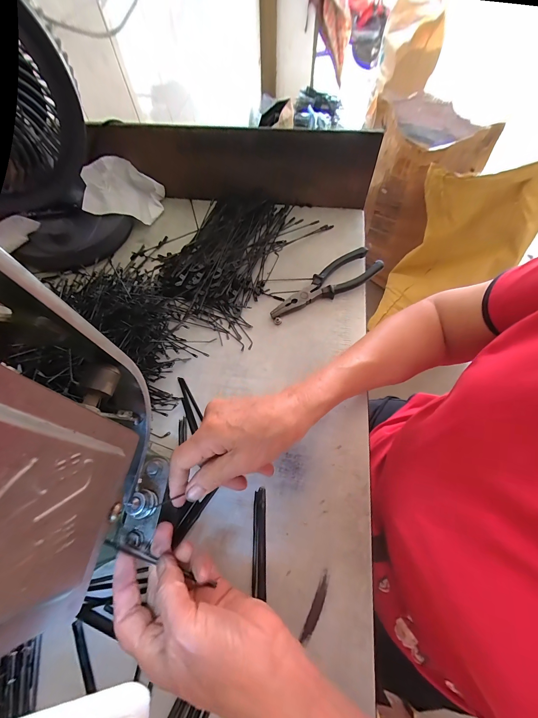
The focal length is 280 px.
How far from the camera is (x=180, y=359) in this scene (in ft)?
1.21

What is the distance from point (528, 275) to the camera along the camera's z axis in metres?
0.22

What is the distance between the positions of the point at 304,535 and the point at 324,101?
1.86 metres

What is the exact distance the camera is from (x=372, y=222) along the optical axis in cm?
109.8

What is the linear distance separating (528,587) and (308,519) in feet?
0.54

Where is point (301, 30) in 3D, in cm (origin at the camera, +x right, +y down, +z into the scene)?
(18.7, -189.7, 161.6)

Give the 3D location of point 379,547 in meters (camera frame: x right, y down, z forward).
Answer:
(0.124, 0.212, 0.314)

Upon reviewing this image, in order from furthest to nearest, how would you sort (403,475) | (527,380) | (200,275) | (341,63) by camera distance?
(341,63), (200,275), (403,475), (527,380)

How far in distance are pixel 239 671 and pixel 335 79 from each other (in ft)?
8.09

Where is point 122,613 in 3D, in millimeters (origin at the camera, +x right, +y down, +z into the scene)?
(-107, 186, 205)

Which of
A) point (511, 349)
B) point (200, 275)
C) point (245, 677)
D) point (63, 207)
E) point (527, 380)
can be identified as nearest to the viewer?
point (245, 677)

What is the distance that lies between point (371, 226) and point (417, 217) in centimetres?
17.1

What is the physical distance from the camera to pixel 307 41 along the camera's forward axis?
5.338 ft

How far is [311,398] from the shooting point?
0.797 ft

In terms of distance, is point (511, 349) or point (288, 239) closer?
point (511, 349)

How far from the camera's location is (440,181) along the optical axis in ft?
2.52

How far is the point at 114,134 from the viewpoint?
44.9 centimetres

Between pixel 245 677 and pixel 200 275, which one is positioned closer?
pixel 245 677

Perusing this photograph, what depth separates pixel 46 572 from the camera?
0.11 meters

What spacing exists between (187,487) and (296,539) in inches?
4.85

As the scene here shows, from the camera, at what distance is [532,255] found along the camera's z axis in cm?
130.6

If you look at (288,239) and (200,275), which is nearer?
(200,275)

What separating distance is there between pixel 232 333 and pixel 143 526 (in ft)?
0.78
